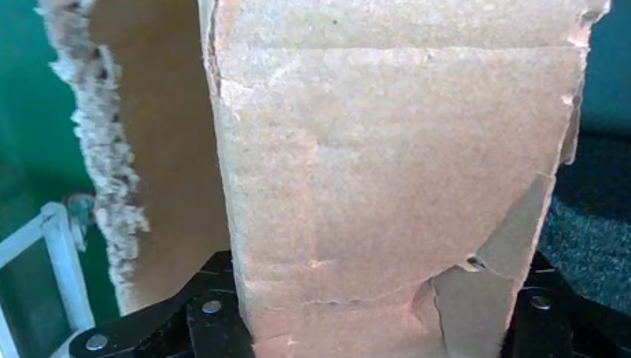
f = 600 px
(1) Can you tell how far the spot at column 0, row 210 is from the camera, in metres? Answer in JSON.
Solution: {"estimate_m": 1.746}
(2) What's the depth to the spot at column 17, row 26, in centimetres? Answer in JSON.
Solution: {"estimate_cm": 134.3}
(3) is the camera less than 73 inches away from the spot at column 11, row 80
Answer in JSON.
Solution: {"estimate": true}
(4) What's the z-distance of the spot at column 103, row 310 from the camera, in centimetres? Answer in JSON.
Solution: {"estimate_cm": 171.9}
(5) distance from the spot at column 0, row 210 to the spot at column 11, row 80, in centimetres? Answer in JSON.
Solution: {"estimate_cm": 49.1}
